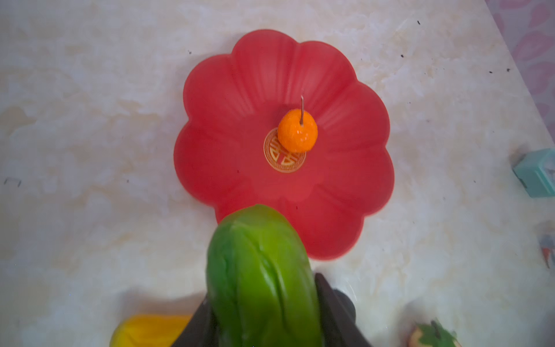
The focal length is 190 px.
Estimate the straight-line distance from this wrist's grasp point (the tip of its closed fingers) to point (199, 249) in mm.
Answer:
153

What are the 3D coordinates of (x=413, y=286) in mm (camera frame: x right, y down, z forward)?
(195, 145, 264)

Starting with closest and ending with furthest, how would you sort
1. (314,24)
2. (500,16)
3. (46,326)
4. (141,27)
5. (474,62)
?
(46,326) < (141,27) < (314,24) < (474,62) < (500,16)

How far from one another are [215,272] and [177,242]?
170 millimetres

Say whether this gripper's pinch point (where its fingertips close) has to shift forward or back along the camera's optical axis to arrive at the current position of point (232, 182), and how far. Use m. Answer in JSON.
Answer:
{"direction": "forward", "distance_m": 0.135}

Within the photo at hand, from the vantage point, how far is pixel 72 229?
0.657ft

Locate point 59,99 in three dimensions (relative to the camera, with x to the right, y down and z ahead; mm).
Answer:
(-242, -79, 222)

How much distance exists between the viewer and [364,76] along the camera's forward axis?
320 mm

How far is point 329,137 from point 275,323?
0.24 metres

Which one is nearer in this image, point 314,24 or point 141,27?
point 141,27

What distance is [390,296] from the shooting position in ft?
0.84

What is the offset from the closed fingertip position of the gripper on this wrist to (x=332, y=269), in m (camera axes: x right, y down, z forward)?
(0.079, 0.064, 0.152)

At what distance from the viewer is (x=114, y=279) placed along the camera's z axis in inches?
7.85

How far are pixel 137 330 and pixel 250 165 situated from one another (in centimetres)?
18.1

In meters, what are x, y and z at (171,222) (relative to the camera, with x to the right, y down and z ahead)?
(-0.112, 0.053, 0.220)

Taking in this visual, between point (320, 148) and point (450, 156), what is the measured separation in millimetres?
236

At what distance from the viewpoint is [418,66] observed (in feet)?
1.15

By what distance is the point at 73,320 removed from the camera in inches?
7.34

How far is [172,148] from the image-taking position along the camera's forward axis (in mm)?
236

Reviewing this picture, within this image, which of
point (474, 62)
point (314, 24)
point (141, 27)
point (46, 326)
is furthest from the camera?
point (474, 62)

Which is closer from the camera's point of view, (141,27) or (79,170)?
(79,170)

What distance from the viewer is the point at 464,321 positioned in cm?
26.9

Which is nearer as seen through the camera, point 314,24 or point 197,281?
point 197,281

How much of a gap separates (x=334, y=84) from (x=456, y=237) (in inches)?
11.20

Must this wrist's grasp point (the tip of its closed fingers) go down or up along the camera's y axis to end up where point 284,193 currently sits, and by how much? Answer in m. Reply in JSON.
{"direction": "up", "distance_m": 0.026}

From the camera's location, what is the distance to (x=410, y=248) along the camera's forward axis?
0.28 meters

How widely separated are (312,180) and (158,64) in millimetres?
247
